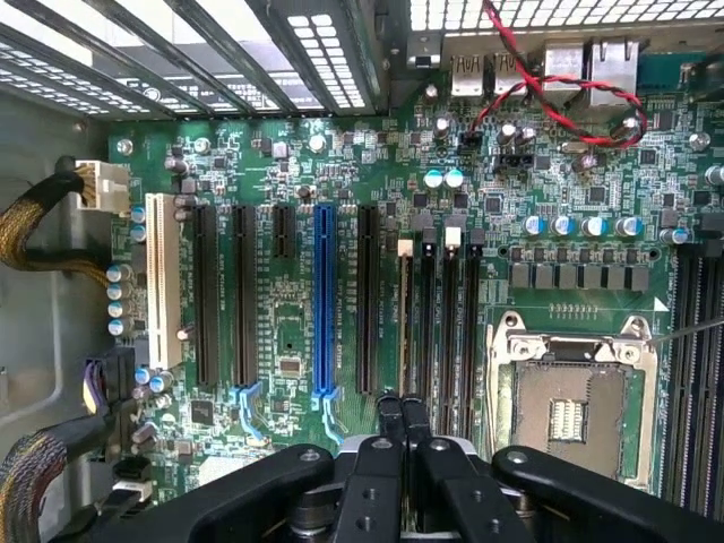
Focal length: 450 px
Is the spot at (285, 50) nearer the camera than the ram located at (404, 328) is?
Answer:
yes
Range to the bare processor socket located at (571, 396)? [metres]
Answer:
I'd say 0.207 m.
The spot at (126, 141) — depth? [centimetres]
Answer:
Estimated at 22.3 cm.
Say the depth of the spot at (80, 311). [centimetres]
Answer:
The spot at (80, 311) sits about 21.9 cm away.
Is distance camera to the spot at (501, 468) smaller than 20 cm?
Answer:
yes
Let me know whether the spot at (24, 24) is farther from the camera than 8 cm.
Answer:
yes
